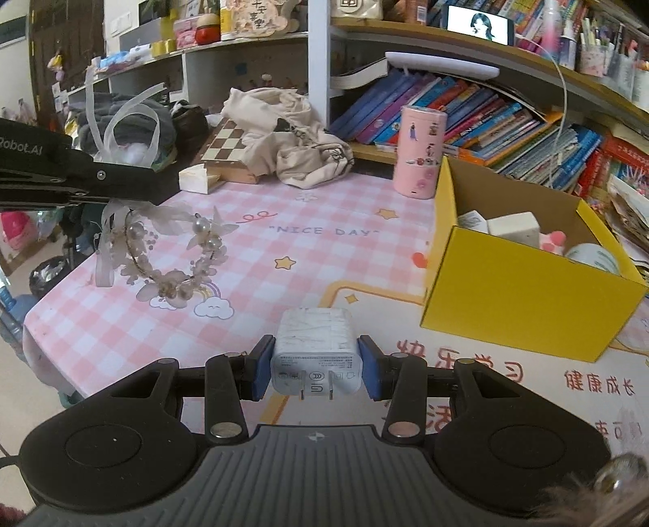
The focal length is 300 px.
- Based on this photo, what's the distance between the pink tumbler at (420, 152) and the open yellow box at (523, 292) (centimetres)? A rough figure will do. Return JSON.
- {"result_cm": 34}
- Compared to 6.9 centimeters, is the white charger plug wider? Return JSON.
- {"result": false}
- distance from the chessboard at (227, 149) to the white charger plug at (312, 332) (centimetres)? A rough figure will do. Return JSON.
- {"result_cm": 53}
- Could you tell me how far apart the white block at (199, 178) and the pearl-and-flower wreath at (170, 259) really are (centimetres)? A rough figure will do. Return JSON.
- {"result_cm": 22}
